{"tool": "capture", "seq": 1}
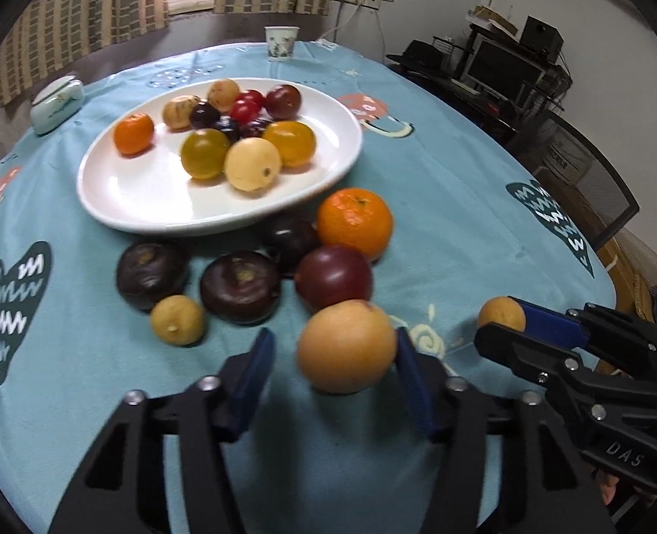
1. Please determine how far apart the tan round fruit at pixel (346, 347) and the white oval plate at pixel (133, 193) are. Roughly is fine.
20 centimetres.
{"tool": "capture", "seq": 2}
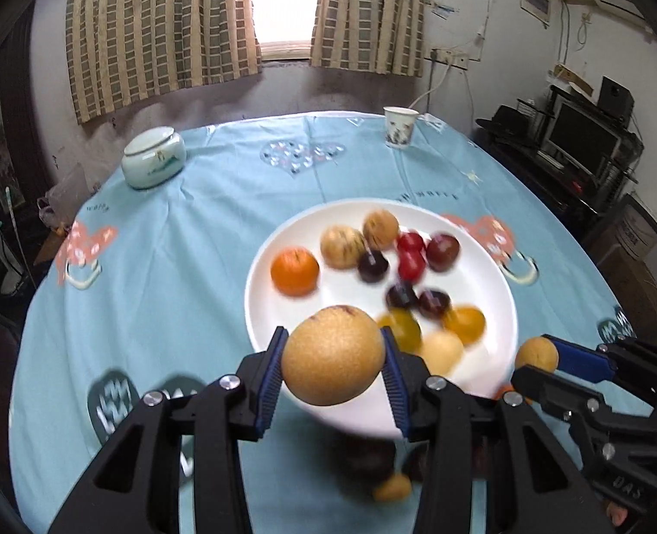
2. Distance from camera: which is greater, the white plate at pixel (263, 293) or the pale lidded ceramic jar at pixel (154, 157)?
The pale lidded ceramic jar.
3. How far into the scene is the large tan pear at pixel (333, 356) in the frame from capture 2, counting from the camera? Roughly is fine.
9 centimetres.
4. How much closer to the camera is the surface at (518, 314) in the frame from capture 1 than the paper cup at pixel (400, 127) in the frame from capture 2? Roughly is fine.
37 centimetres.
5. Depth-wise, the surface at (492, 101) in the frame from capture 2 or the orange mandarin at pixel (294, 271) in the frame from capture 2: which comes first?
The orange mandarin at pixel (294, 271) in the frame from capture 2.
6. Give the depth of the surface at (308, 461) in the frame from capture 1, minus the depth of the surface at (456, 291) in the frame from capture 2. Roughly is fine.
-16 centimetres.
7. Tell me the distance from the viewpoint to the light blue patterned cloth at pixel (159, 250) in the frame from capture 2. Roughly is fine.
29 centimetres.
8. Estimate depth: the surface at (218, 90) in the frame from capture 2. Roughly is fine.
86 centimetres.
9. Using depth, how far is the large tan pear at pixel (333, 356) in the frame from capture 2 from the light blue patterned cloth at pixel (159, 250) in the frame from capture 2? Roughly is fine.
30 centimetres.
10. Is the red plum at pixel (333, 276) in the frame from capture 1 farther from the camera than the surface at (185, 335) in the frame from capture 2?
No.
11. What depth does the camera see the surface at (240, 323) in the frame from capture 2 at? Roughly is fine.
23 centimetres.
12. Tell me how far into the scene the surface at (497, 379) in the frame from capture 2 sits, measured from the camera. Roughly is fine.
17 centimetres.
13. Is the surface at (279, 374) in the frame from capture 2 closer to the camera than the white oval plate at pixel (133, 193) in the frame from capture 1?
Yes.
